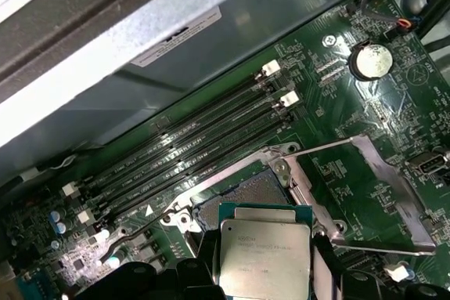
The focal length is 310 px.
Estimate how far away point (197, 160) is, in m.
0.202
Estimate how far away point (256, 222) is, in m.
0.147
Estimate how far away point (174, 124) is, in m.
0.204
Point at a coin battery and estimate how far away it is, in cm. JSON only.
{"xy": [371, 59], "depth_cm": 17.9}
